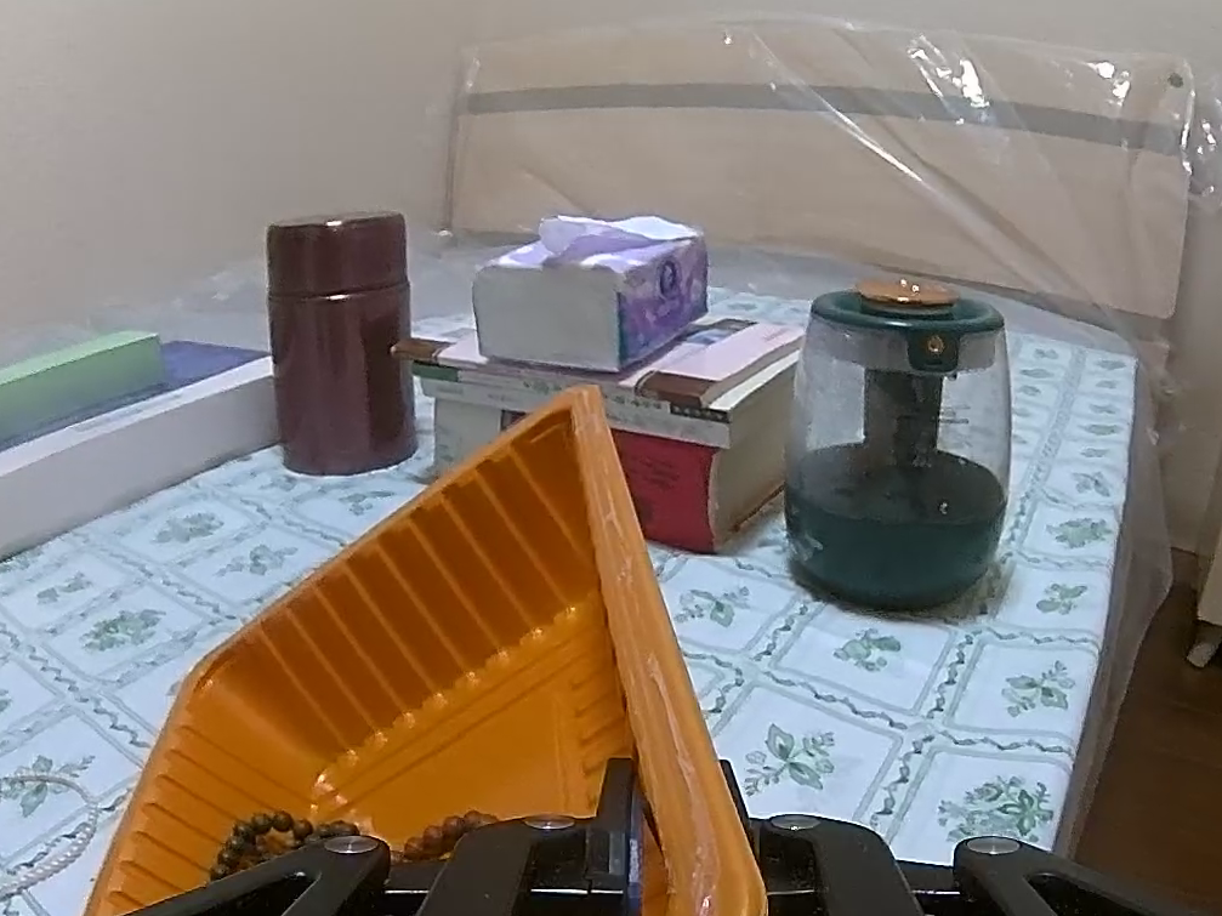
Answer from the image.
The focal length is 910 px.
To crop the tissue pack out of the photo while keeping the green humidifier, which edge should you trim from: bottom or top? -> top
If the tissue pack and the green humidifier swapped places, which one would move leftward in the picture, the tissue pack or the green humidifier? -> the green humidifier
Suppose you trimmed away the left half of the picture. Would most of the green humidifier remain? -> yes
